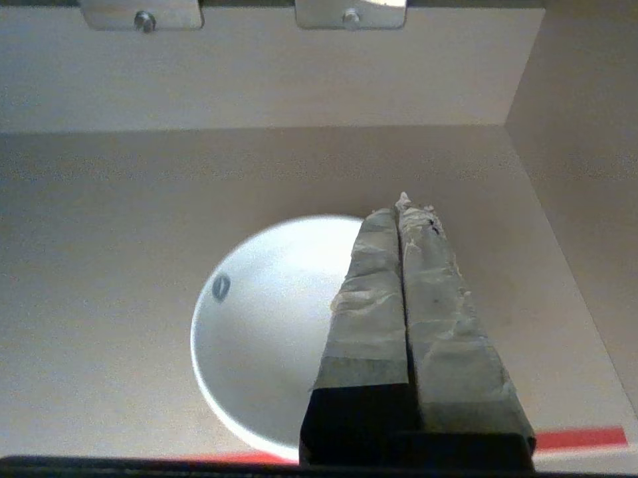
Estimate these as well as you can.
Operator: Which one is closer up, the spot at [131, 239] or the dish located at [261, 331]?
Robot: The dish located at [261, 331]
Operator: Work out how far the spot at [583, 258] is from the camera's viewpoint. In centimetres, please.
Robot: 25 cm
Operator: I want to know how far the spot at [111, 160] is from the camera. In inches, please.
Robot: 15 in
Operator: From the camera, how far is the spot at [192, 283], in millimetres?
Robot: 289 mm
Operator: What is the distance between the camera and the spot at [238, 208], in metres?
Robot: 0.33 m
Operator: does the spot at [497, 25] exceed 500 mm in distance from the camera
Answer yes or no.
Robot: No
